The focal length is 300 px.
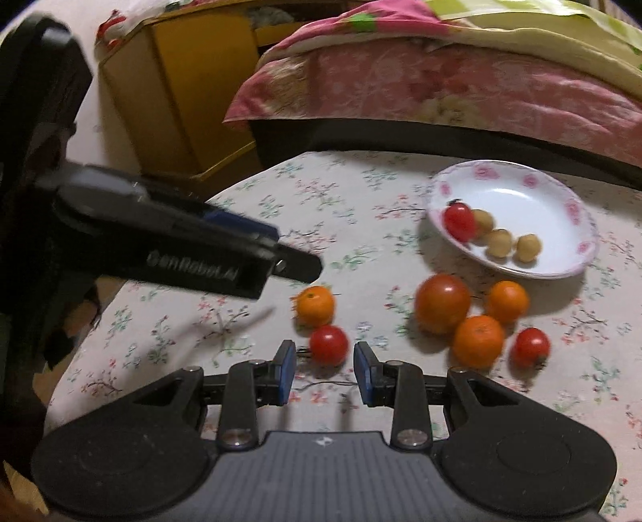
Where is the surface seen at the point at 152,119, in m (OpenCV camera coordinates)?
(-0.543, -0.498, 0.718)

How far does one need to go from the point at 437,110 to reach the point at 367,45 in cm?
13.6

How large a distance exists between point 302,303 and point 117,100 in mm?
1140

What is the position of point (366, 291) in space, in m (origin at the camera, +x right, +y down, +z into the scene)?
(0.034, 0.010, 0.247)

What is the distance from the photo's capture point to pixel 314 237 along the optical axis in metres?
0.30

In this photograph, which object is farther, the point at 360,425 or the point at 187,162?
the point at 187,162

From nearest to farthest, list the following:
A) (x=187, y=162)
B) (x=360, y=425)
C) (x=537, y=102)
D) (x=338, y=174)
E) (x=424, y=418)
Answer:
(x=424, y=418)
(x=360, y=425)
(x=537, y=102)
(x=338, y=174)
(x=187, y=162)

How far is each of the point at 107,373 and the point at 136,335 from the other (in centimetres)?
5.2

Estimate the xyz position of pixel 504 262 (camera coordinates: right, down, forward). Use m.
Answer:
(0.153, -0.014, 0.224)

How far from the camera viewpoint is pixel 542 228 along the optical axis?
9.45 inches

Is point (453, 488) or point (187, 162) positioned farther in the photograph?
point (187, 162)

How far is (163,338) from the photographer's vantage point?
24.4 centimetres

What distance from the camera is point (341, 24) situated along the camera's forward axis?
293 mm

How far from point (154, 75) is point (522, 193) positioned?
87.2 cm

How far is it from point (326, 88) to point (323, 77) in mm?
19

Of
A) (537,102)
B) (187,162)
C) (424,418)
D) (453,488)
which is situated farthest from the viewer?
(187,162)

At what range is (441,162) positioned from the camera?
350 mm

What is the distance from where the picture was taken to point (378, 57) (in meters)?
0.31

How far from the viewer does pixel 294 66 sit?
37.3 cm

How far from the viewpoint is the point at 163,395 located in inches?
2.84

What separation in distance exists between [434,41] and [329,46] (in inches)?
6.18

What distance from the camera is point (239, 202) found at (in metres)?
0.38

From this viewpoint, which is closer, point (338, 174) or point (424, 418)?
point (424, 418)
